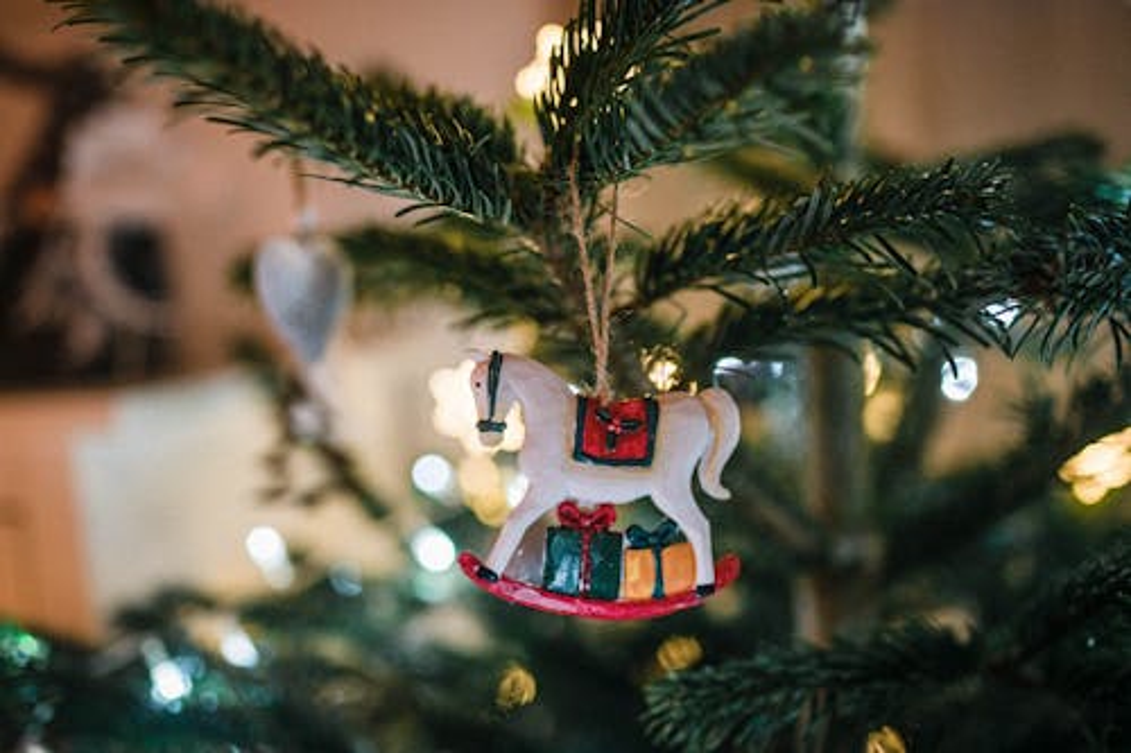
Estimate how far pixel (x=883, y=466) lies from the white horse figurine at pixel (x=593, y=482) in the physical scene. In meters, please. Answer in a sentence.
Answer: The distance from the white horse figurine at pixel (x=593, y=482) to pixel (x=883, y=466) is 0.282 m.
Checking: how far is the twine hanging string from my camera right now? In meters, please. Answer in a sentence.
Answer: The camera is separated from the twine hanging string by 0.432 m.
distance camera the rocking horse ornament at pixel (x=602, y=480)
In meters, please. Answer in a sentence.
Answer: In this image, the depth of the rocking horse ornament at pixel (x=602, y=480) is roughly 0.442 m.
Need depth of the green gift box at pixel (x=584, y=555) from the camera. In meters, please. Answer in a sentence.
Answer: In camera coordinates, the green gift box at pixel (x=584, y=555) has a depth of 0.451 m.
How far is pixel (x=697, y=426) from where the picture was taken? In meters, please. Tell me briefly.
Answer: Pixel (x=697, y=426) is at a depth of 0.435 m.
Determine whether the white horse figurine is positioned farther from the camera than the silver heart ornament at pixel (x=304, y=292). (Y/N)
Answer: N
